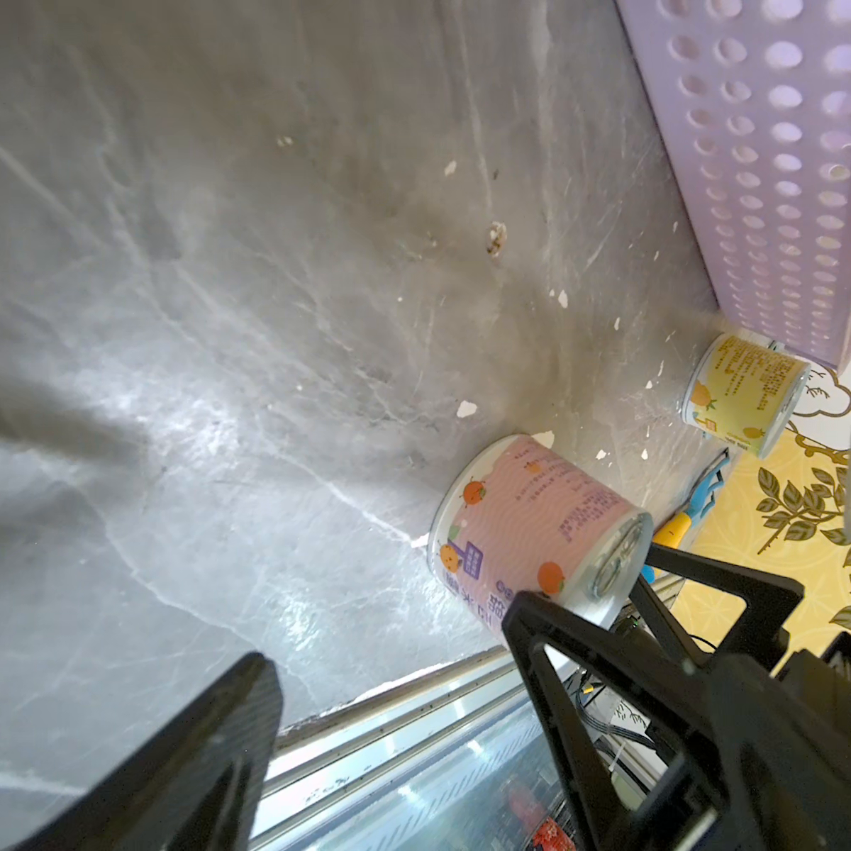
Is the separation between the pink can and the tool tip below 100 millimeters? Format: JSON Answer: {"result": true}
